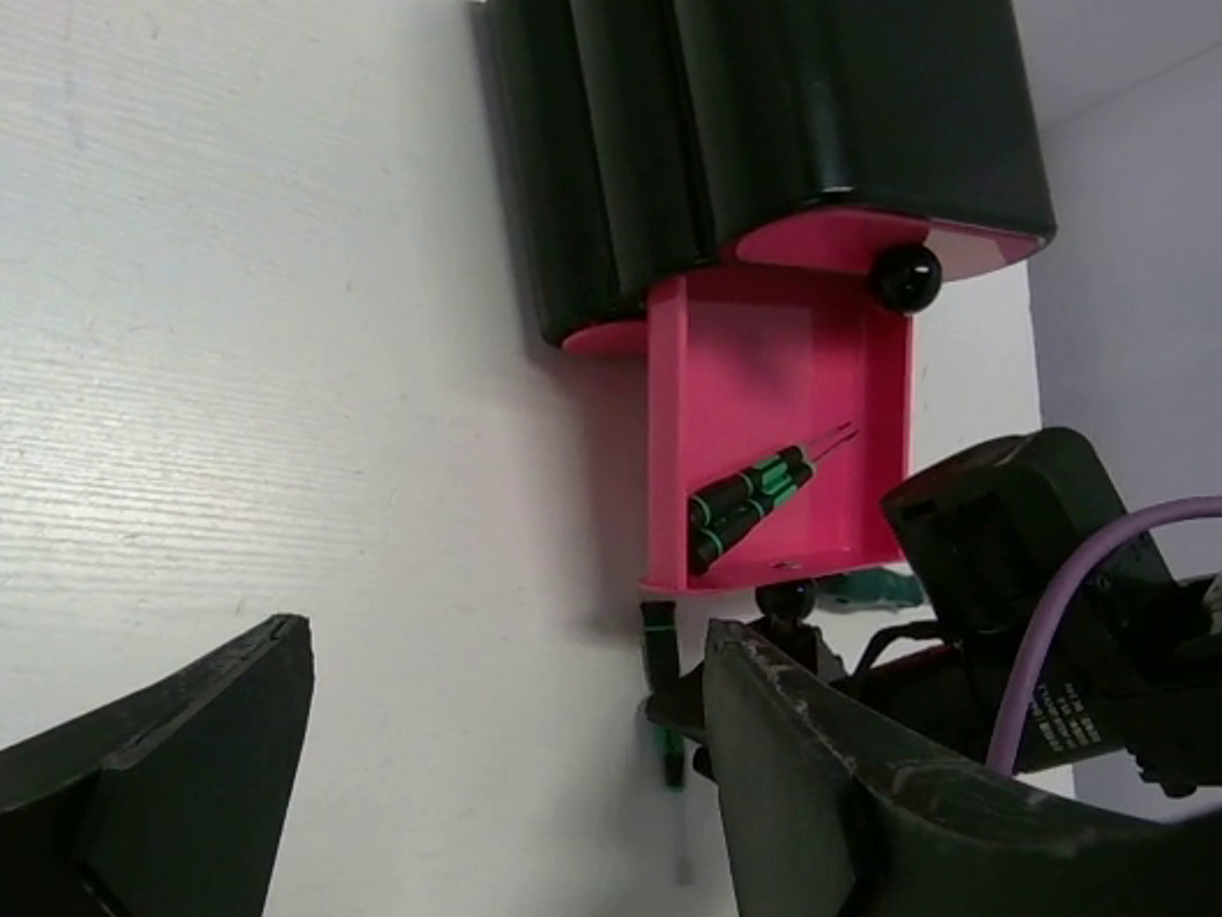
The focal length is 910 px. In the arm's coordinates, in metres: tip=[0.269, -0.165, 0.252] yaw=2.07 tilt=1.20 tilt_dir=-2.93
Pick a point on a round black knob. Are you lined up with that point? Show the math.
Round black knob: pixel (906, 280)
Going straight down, the gripper lands at: (148, 689)
Gap right in the picture ~ 0.243 m
Gap up in the picture ~ 0.170 m
Picture right, in the arm's axes = (cos(yaw), sin(yaw)) = (cos(2.07), sin(2.07)) = (-0.479, 0.878)
Picture up, in the arm's axes = (-sin(yaw), cos(yaw)) = (-0.878, -0.479)
Move = gap right * picture right + gap up * picture up = 0.243 * (-0.479, 0.878) + 0.170 * (-0.878, -0.479) = (-0.266, 0.132) m
Target = tip + move = (0.269, -0.165) + (-0.266, 0.132) = (0.003, -0.033) m
Distance to move = sqrt((-0.266)**2 + 0.132**2) = 0.297 m
Lined up (within 0.02 m)? 0.297 >= 0.02, so no
